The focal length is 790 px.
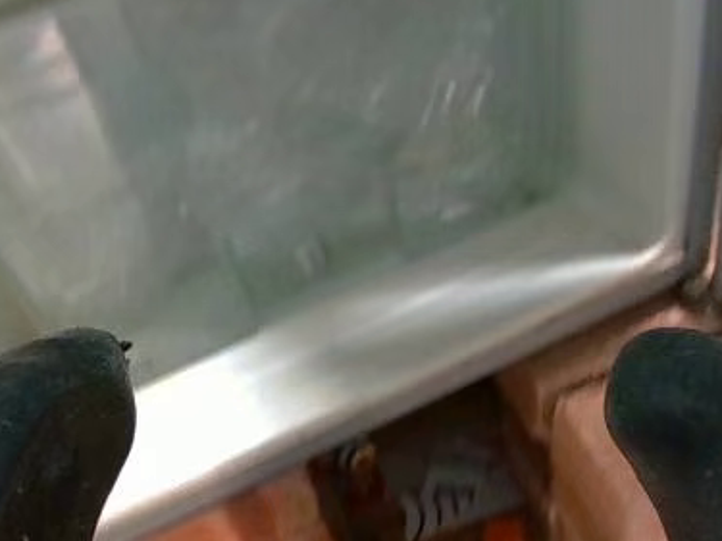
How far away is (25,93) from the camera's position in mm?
358

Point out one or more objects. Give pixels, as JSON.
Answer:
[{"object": "clear crisper drawer", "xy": [328, 153]}]

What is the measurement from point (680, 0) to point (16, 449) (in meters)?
0.391

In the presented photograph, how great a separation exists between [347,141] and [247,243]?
3.19 inches

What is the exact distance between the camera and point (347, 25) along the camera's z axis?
40.7 cm

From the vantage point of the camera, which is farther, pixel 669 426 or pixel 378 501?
pixel 378 501

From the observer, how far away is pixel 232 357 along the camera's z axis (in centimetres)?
46.6

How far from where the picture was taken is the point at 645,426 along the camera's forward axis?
0.097m

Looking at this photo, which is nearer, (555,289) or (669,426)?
(669,426)

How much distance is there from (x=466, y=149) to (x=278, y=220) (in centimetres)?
12.2

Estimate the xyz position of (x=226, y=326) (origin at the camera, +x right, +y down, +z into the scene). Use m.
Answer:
(-0.081, 0.033, 0.468)

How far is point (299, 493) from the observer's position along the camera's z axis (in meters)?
0.476

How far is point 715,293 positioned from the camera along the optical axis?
0.470 metres

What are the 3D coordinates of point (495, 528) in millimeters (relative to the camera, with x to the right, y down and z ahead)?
(101, 193, 585)

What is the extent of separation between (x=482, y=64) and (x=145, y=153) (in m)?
0.193

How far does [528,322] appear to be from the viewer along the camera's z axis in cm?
45.4

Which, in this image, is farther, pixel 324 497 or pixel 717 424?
pixel 324 497

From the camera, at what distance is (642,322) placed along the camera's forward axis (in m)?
0.484
